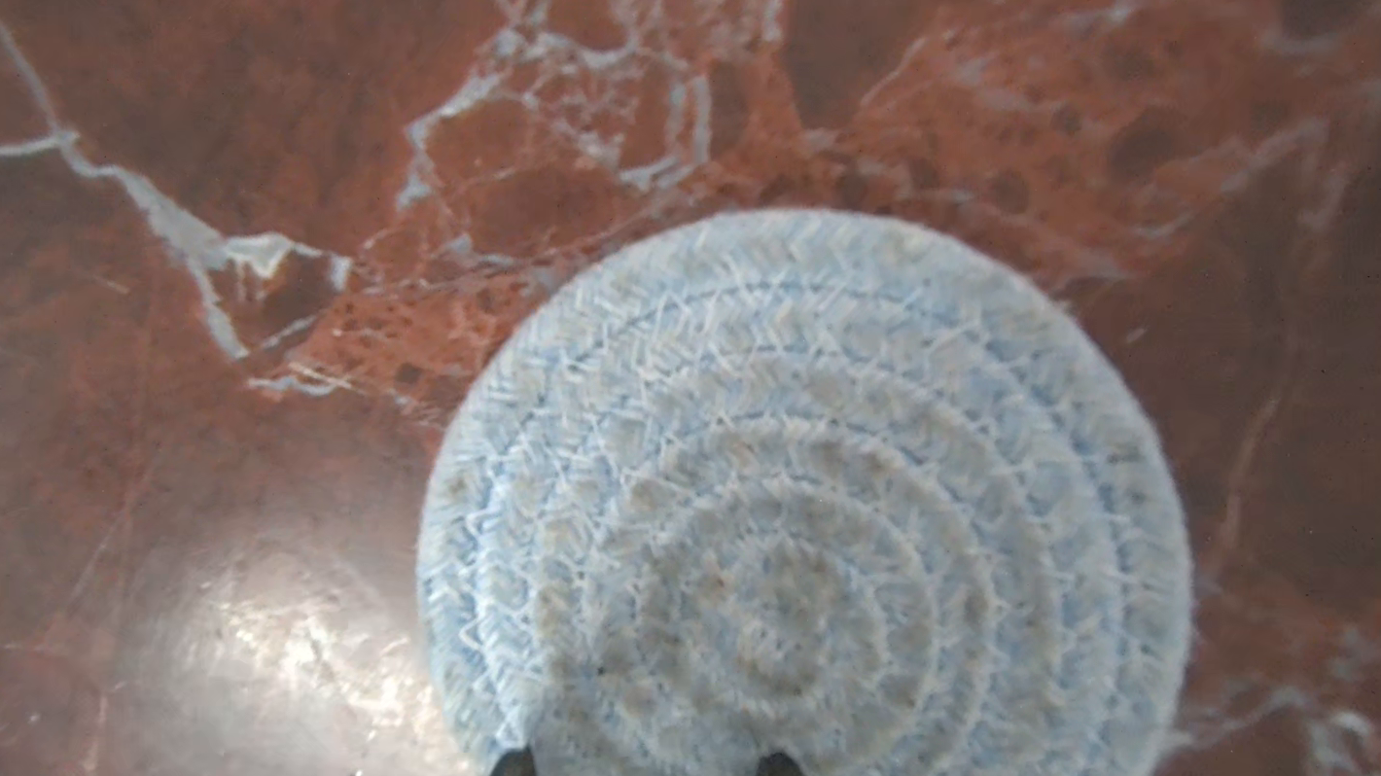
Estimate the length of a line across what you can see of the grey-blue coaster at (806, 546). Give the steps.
Physical size ~ 10.7 cm
Edge pixels: (417, 560), (1192, 613)
Apparent size = sqrt((1192 - 417)**2 + (613 - 560)**2) = 777 px
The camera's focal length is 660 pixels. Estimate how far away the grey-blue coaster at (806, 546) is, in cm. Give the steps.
Distance from the camera = focal length * physical size / apparent size = 660 * 10.7 / 777 = 9.1 cm
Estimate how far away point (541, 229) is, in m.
0.092
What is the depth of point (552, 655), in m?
0.096
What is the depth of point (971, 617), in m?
0.090
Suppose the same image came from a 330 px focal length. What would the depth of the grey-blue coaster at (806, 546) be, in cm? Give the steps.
Distance from the camera = focal length * physical size / apparent size = 330 * 10.7 / 777 = 4.5 cm
